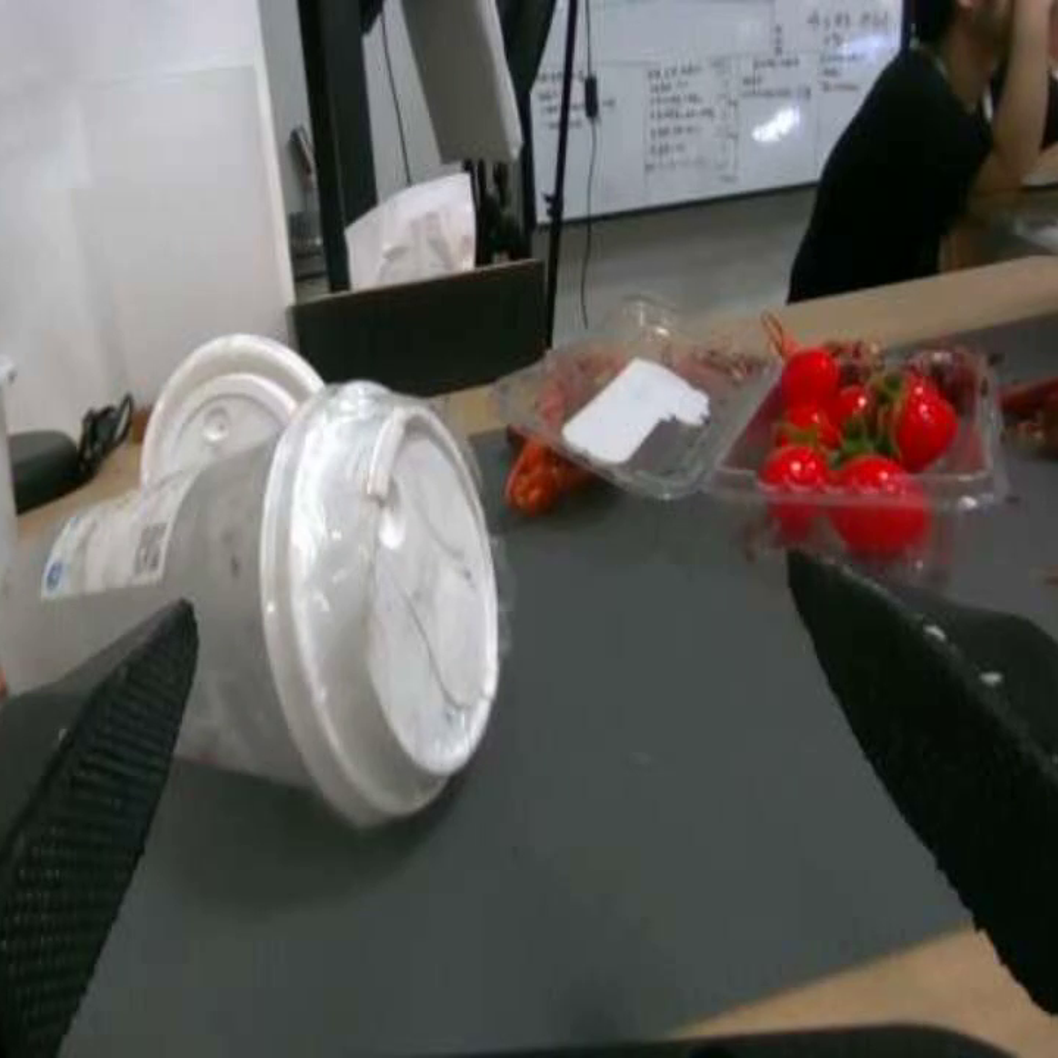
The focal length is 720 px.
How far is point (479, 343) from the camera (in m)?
0.64
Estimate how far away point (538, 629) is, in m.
0.27
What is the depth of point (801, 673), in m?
0.23
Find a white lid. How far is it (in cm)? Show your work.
Position in the image: (235, 391)
Opposite edges: (147, 428), (306, 363)
Apparent span = sqrt((306 - 147)**2 + (428 - 363)**2) = 172 px
Actual span ~ 7.0 cm
Distance = focal length * actual span / apparent span = 720 * 7.0 / 172 = 29.3 cm
